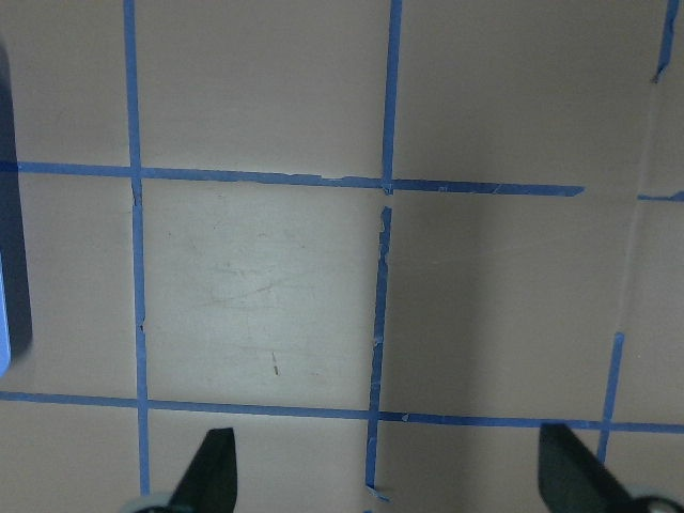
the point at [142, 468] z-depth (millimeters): 532
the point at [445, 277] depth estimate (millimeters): 485
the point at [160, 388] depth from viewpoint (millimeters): 513
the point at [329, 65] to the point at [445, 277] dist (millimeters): 227
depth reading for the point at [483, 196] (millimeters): 469
